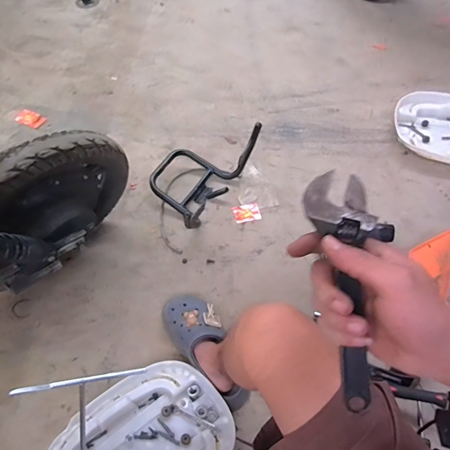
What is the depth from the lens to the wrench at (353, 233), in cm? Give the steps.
Edge pixels: (319, 174), (368, 406)
Physical span parallel to the image plane ≈ 18.4 cm
Span in pixels = sqrt((368 - 319)^2 + (406 - 174)^2) = 237 px
Focal length ≈ 380 px
Depth = focal length * physical span / span in pixels = 380 * 18.4 / 237 = 29.5 cm
